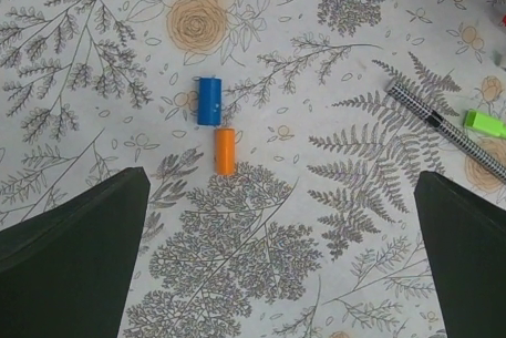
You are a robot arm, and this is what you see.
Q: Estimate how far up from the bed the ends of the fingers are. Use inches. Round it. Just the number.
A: 7
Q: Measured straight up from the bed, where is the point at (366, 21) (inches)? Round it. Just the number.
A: 0
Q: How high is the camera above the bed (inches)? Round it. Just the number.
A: 13
